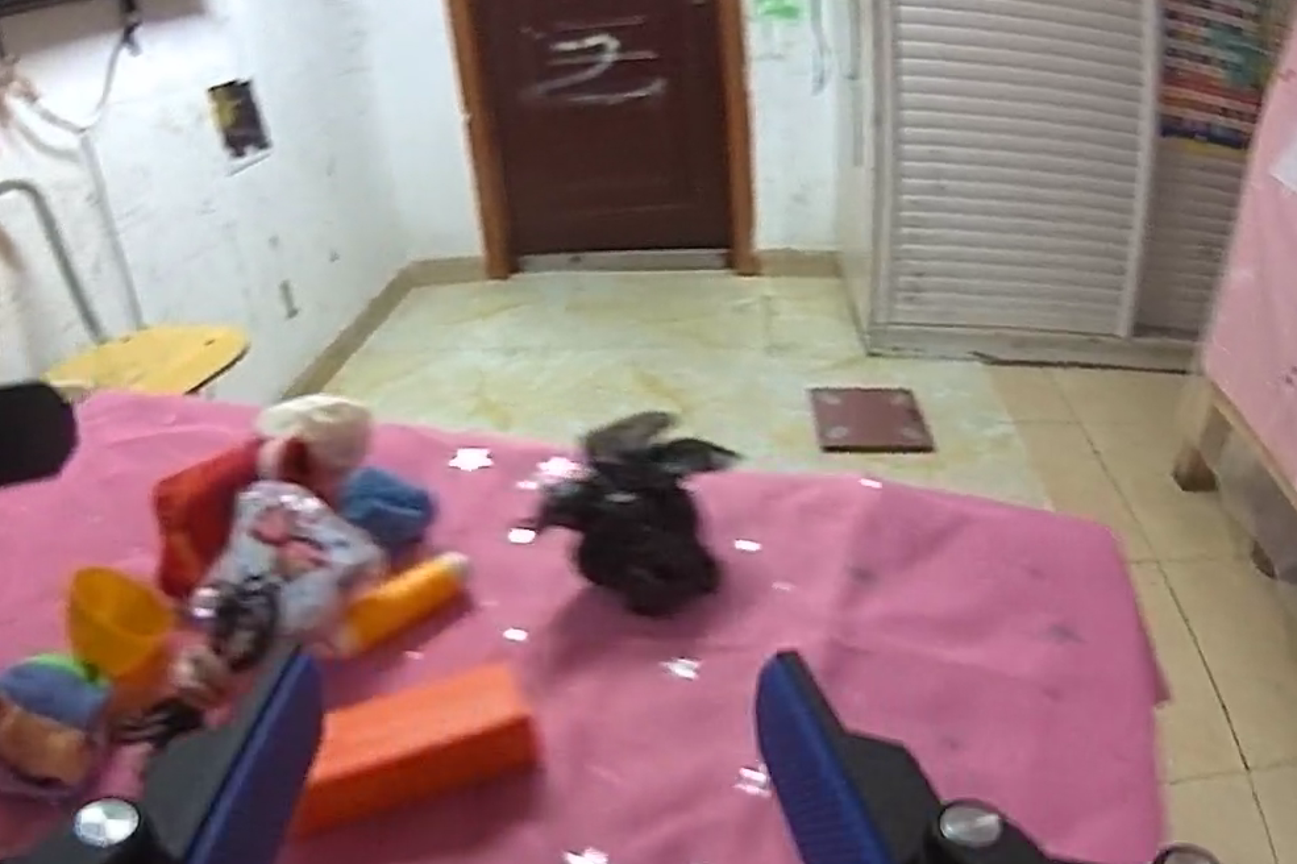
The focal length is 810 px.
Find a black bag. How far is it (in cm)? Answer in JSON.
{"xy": [644, 523], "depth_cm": 26.9}
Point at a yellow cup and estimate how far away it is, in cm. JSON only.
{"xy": [117, 622], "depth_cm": 26.6}
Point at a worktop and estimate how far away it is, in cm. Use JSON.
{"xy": [921, 694], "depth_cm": 22.4}
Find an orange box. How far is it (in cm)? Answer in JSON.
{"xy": [420, 747], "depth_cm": 20.8}
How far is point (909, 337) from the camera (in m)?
1.939
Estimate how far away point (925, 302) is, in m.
1.875
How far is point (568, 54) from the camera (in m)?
2.332
